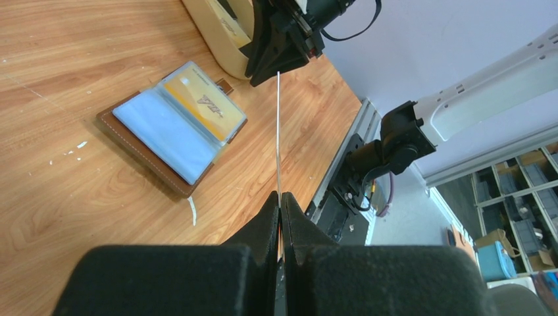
**What's the depth to the spot at x=406, y=74? Reply in plain English.**
The spot at x=406, y=74 sits about 27.7 in away.

**Compare the spot at x=406, y=20 with the spot at x=510, y=207: which one is closer to the camera? Reply in plain English.**
The spot at x=406, y=20.

**How far is the spot at x=44, y=281 from where the picture was taken? Reply in plain English.**
That's 7.1 in.

**What's the depth of the spot at x=99, y=236 in this frame? Reply in plain English.**
Around 8.4 in.

**From the camera, how far is the spot at x=495, y=247? Reply in plain English.**
Roughly 125.2 in.

**Can you tell how far the spot at x=310, y=213 is from the camera? Reply in plain English.**
It's 15.6 in away.

